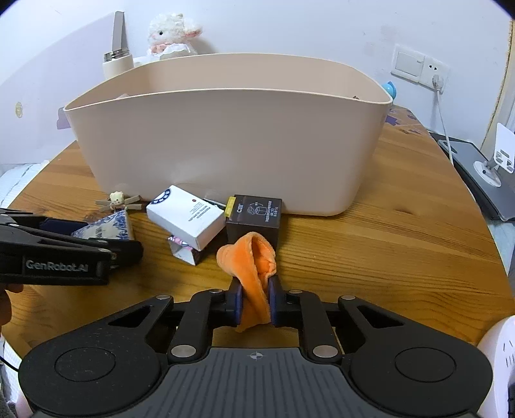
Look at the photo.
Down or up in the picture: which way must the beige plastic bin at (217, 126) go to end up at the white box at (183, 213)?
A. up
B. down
B. down
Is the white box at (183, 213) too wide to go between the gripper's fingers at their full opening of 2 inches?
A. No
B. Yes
A. No
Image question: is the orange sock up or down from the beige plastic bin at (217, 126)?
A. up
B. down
B. down
